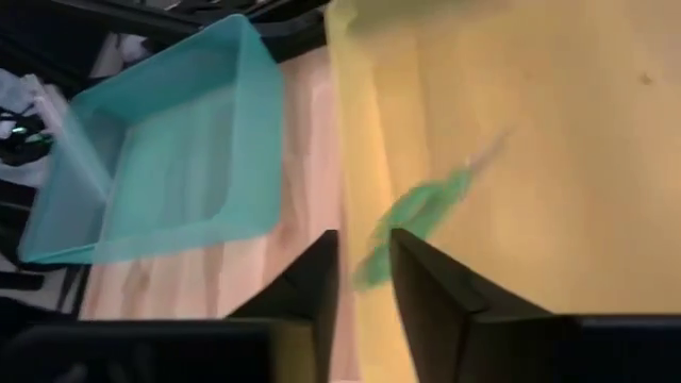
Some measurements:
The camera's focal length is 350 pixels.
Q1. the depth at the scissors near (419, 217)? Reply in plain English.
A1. From the viewpoint of this photo, the scissors near (419, 217) is 8.9 inches away.

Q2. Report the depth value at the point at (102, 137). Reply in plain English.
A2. The point at (102, 137) has a depth from the camera of 16.0 inches.

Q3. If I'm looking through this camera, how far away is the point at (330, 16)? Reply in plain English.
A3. The distance from the camera to the point at (330, 16) is 9.4 inches.

